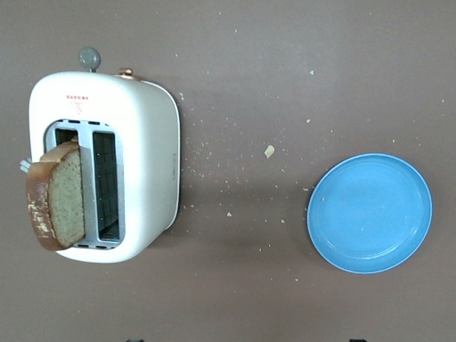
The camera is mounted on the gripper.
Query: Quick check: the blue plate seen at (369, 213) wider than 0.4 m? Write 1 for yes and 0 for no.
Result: 0
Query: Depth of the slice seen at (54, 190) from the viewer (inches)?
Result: 13.5 in.
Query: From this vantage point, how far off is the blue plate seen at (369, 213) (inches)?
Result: 22.2 in.
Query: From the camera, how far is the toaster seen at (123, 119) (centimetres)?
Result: 37.5 cm.
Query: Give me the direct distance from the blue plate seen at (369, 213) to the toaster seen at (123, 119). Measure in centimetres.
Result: 38.7 cm.
